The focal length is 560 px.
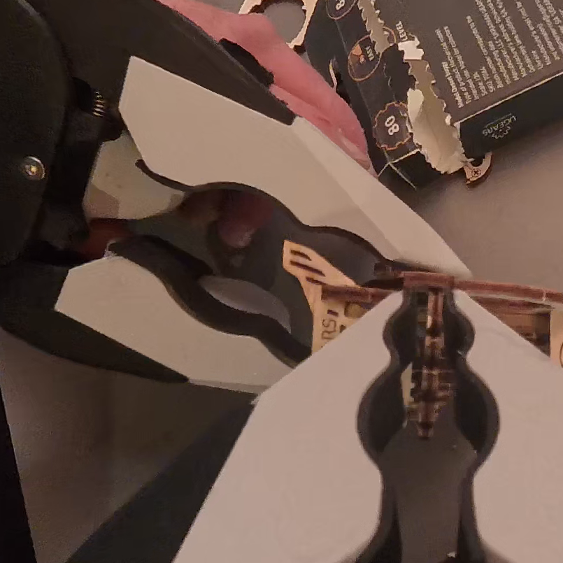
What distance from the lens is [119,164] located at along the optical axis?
182 millimetres

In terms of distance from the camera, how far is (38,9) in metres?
0.161

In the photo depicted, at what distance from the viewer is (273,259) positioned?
24.9 cm

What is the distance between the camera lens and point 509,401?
86 mm

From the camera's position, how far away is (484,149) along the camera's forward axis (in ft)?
0.678

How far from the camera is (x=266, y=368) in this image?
6.59 inches
